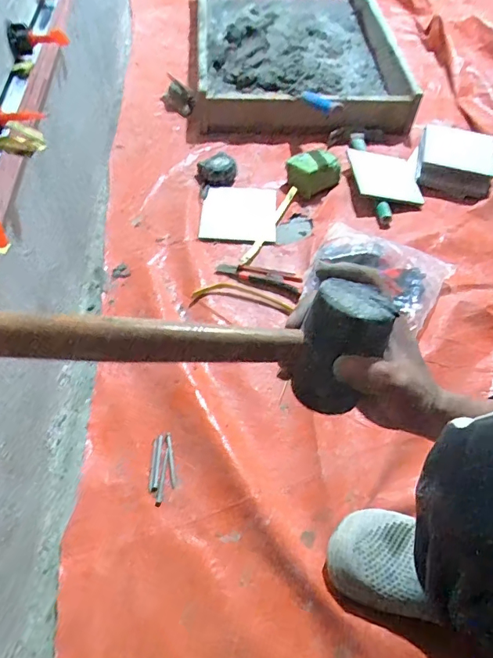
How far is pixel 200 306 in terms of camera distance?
80.3cm

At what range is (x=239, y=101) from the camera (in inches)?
41.86

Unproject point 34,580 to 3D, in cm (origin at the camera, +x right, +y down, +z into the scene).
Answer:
(-25.5, 30.2, 54.4)

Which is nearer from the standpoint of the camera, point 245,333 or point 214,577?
point 245,333

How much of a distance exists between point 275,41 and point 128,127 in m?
0.542

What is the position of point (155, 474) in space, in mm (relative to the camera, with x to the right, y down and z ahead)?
(-127, 203, 632)

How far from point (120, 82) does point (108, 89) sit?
12.8cm

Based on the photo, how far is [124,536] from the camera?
0.586 meters

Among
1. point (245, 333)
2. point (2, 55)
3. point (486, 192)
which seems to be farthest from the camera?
point (486, 192)

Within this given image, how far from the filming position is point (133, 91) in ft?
3.904

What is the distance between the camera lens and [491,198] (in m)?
1.013

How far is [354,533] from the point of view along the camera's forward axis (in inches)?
21.86

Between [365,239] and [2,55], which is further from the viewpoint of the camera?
[365,239]

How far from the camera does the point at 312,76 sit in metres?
1.235

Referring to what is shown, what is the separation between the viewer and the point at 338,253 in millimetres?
810

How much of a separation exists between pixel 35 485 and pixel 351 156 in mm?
933

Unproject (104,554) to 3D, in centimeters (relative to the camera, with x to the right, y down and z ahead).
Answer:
(-17.9, 28.4, 57.1)

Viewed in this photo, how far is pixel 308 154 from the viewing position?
99.5 centimetres

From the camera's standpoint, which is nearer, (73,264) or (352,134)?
(73,264)

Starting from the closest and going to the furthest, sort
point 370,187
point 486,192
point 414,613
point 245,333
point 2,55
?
point 245,333
point 2,55
point 414,613
point 486,192
point 370,187

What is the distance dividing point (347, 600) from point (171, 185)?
0.845 meters

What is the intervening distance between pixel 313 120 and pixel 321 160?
12.1 cm

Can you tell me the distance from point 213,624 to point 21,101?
0.632m
